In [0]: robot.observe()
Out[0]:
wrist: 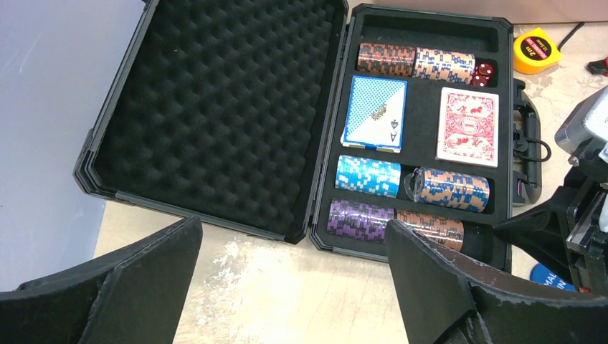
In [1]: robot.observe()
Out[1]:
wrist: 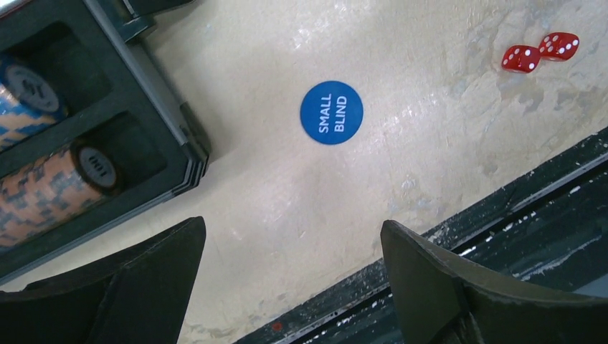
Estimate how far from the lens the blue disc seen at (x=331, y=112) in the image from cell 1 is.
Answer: By my estimate, the blue disc seen at (x=331, y=112) in the image from cell 1 is 23.9 cm from the camera.
